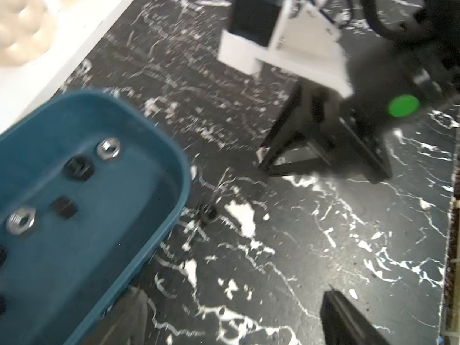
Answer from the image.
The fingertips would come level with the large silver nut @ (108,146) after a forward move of 198 mm.
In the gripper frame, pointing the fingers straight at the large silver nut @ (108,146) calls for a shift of 144 mm left and 25 mm down.
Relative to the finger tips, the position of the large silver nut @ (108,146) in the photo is higher.
